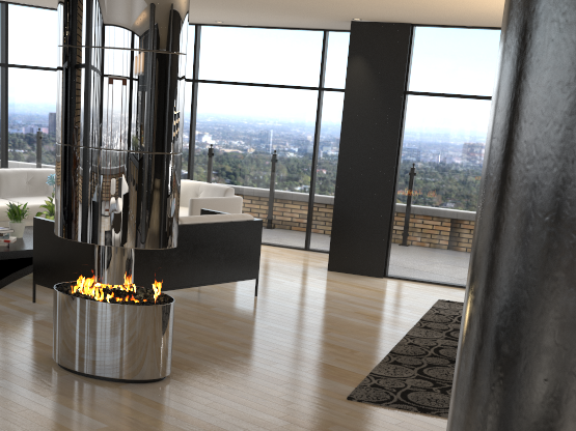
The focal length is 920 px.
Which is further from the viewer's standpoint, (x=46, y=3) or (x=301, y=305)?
(x=46, y=3)

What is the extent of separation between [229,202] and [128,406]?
5.43 metres

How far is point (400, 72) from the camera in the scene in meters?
10.2

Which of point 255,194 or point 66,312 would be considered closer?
point 66,312

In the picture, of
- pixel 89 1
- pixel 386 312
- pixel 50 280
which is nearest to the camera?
pixel 89 1

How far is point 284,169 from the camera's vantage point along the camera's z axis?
12064mm

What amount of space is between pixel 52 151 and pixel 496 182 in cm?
1113

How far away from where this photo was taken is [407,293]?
9.64 meters

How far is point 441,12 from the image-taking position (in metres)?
8.90

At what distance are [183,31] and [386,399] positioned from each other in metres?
2.63

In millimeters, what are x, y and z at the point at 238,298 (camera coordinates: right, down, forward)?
(-475, 793, 8717)

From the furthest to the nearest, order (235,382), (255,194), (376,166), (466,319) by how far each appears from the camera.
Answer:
(255,194)
(376,166)
(235,382)
(466,319)

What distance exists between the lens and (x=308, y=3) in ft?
29.2

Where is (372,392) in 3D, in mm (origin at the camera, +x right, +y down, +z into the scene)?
(563, 1175, 6041)

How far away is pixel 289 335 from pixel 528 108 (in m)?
6.55

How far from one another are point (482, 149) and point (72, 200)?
5.49m

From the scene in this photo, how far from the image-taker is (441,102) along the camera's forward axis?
10176mm

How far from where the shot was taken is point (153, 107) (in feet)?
18.5

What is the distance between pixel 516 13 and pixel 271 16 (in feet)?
31.5

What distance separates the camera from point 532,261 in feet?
3.27

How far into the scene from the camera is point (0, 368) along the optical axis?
5.94 m

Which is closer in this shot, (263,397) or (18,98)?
(263,397)

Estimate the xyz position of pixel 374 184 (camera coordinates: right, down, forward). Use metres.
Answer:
(0.95, -0.33, 10.37)
